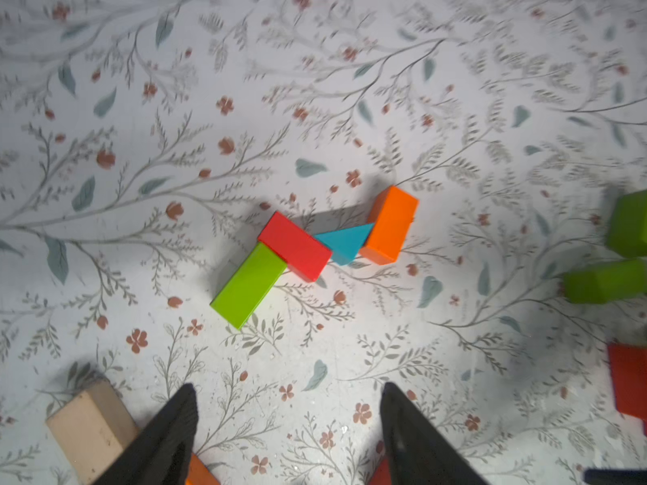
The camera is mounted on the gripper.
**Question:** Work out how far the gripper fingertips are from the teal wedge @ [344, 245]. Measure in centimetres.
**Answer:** 14.9cm.

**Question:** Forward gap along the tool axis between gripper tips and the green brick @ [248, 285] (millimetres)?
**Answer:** 112mm.

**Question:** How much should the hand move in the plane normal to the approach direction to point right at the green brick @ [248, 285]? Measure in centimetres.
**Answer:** 3.0cm left and 3.6cm down.

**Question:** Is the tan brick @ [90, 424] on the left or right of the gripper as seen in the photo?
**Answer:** Left.

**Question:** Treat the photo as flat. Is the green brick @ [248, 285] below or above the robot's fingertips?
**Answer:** Above.

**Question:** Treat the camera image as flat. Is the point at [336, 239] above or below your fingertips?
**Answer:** Above.

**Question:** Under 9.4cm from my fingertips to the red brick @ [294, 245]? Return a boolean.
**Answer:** False

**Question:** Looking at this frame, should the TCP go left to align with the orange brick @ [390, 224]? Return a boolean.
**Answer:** False

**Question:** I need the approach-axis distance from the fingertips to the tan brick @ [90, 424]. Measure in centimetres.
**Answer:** 4.9cm.

